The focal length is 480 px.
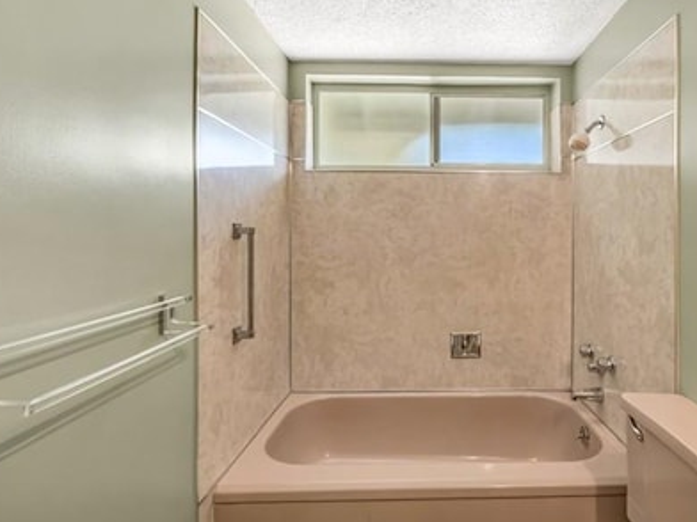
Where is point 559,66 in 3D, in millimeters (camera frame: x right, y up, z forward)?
(1178, 1087, 2488)

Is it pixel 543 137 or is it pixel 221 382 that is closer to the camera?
pixel 221 382

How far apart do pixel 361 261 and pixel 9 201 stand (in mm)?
1878

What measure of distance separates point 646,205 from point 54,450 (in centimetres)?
182

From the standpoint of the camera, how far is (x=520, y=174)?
253 centimetres

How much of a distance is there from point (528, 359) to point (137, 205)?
6.92 feet

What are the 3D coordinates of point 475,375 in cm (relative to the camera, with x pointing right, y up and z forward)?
(72, -64, 263)

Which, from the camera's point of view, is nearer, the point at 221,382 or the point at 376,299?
the point at 221,382

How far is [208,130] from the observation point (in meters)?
1.66

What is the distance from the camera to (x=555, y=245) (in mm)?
2516

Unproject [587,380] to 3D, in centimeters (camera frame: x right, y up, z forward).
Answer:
(120, -60, 224)

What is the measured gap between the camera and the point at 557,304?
253 centimetres

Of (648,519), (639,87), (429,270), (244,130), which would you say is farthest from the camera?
(429,270)

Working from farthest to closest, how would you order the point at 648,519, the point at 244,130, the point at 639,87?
the point at 244,130, the point at 639,87, the point at 648,519

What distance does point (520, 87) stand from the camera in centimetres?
265

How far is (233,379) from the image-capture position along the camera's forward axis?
1.96 metres

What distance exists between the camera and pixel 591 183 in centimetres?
217

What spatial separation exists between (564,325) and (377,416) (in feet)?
3.76

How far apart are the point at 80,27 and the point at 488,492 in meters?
1.73

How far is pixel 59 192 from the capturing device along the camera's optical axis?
3.37ft

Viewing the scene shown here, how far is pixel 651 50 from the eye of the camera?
153cm

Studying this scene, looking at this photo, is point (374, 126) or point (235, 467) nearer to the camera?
point (235, 467)

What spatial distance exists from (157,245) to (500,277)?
1804 mm
